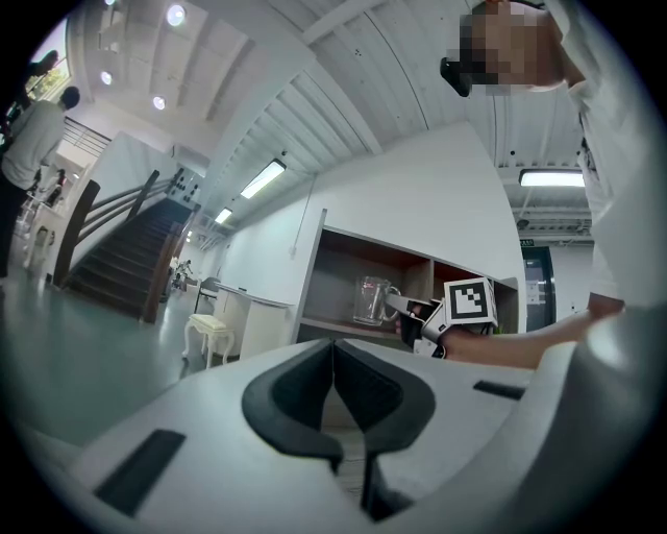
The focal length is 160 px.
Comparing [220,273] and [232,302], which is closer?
[232,302]

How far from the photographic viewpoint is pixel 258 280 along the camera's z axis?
211.5cm

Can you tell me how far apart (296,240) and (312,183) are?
0.97 m

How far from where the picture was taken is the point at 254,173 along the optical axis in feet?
7.57

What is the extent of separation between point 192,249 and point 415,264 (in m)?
5.78

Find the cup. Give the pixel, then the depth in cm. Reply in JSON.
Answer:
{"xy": [373, 300], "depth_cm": 33.0}

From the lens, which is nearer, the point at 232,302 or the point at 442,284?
the point at 442,284

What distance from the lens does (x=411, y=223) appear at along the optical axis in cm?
104.3

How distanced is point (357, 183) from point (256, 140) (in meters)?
1.53

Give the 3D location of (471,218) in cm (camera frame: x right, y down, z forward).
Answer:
(86.6, -28.7, 77.2)

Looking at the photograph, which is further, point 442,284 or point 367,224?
point 367,224

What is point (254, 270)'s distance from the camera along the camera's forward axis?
230.0 cm

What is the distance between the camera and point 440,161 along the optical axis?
1.02 meters

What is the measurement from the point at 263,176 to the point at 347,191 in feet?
3.97

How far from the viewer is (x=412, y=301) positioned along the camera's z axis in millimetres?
255

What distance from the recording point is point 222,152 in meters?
1.68

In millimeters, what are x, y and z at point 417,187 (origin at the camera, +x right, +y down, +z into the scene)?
(674, -616, 1091)

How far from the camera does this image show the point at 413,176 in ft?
3.76
